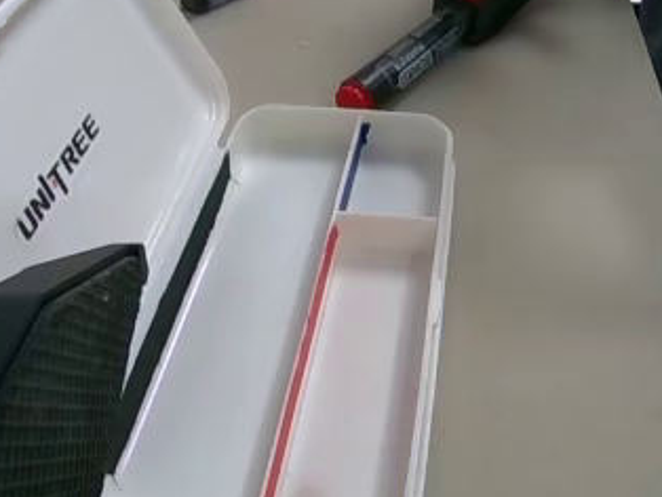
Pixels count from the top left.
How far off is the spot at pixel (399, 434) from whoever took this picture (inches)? 9.3 in
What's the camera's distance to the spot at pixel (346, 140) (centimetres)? 33.4 cm
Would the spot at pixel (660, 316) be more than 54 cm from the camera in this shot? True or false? false
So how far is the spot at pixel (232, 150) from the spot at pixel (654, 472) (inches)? 7.5 in
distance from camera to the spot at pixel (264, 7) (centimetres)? 42.4 cm
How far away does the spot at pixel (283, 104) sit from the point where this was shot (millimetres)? 360 mm
